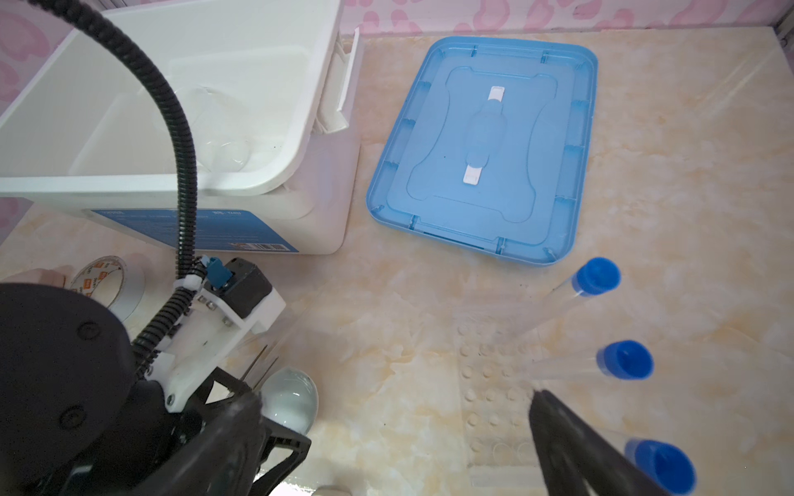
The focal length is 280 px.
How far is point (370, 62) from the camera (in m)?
0.48
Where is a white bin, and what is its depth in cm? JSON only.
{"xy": [87, 159], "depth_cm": 31.6}
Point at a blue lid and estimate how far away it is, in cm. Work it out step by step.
Position in the image: (478, 180)
Endpoints: (393, 127), (586, 160)
Apparent size = sqrt((586 - 393)^2 + (160 - 127)^2) = 196 px
Actual size: about 25.1 cm
Distance = focal length * actual size / apparent size = 280 * 25.1 / 196 = 35.9 cm
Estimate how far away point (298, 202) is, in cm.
22.8
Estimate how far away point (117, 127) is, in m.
0.34
